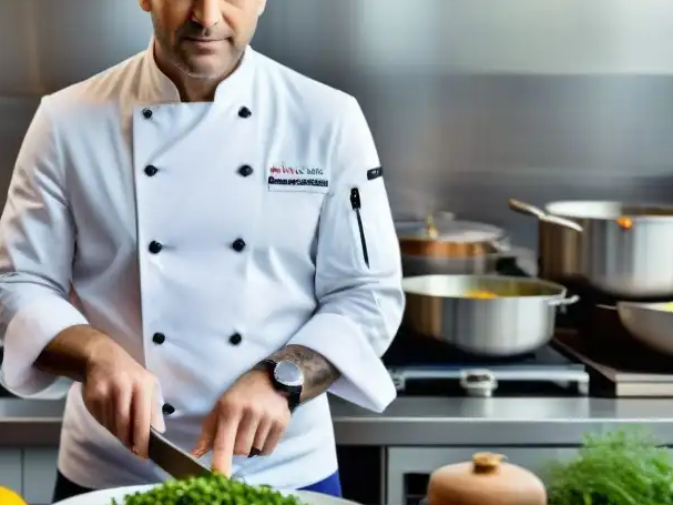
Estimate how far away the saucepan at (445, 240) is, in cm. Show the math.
Opposite edges: (399, 244), (507, 241)
Physical size ≈ 25.1 cm
Apparent size = √((507 − 399)² + (244 − 241)²) = 108 px
Focal length ≈ 1400 px
Distance from the camera = focal length × physical size ÷ apparent size = 1400 × 25.1 ÷ 108 = 325.4 cm
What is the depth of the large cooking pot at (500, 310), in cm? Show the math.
Opposite edges: (405, 300), (577, 300)
Physical size ≈ 34.2 cm
Apparent size = 577 − 405 = 172 px
Distance from the camera = focal length × physical size ÷ apparent size = 1400 × 34.2 ÷ 172 = 278.4 cm
